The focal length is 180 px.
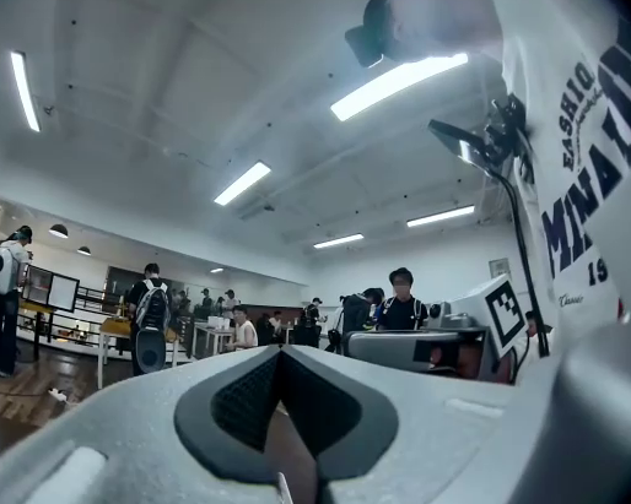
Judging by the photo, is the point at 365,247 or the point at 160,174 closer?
the point at 160,174

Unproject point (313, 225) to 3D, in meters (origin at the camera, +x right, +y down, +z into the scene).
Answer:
(-0.041, -0.699, 4.785)

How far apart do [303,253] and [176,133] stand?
15.533ft

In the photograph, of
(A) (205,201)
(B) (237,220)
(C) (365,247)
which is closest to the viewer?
(A) (205,201)

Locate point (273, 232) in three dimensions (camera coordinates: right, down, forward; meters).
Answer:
(-1.195, -0.567, 5.155)

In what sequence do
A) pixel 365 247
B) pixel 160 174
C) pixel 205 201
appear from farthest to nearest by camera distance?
pixel 365 247, pixel 205 201, pixel 160 174

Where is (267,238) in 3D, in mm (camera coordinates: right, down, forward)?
(-1321, -378, 4946)

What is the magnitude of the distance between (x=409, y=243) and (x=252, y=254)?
156.08 inches

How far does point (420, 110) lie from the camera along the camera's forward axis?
1.994m

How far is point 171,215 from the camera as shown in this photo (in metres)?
2.970

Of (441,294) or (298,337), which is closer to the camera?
(298,337)

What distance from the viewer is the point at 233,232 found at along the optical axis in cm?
415.1

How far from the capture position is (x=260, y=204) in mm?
3933

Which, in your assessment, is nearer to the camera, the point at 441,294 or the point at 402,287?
the point at 402,287

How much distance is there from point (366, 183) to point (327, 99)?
166.0 centimetres

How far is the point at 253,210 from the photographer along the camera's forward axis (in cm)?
409.9

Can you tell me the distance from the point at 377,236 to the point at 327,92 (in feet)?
11.513

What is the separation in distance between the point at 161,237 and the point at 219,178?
5.305 feet

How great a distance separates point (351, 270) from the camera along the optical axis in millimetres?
5163

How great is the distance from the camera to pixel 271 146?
266.5 centimetres

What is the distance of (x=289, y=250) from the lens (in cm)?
555.8

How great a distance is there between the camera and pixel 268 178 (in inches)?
129.38

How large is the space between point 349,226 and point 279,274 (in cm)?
230.5
